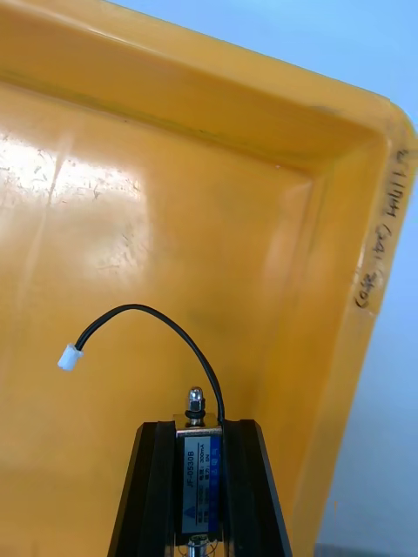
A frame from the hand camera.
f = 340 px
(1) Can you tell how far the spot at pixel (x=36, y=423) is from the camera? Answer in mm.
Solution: 200
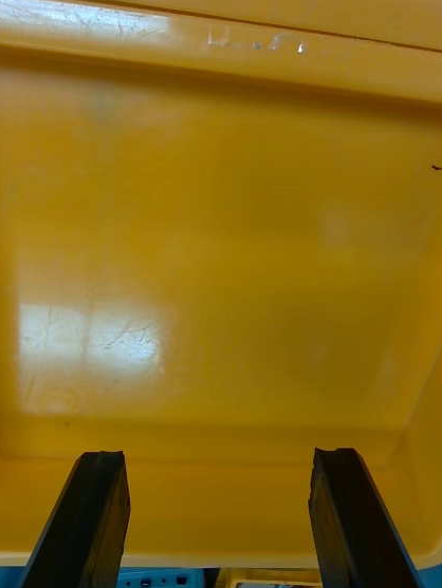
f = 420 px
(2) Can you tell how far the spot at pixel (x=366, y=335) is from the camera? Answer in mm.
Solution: 270
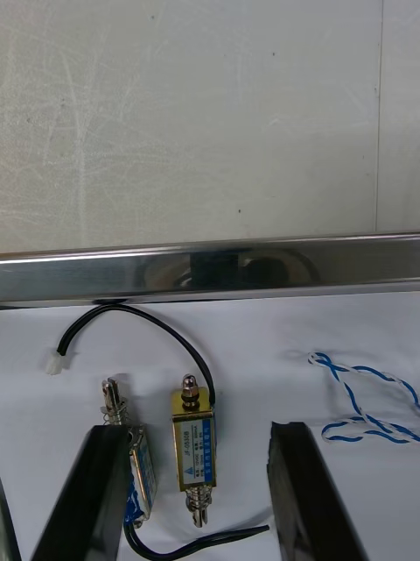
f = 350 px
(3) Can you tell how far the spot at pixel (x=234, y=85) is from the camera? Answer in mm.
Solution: 106
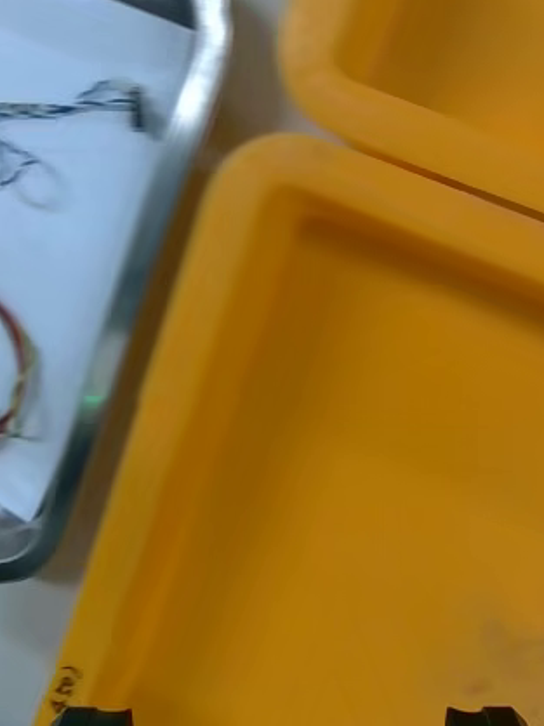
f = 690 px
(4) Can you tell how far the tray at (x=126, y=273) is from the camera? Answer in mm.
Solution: 250
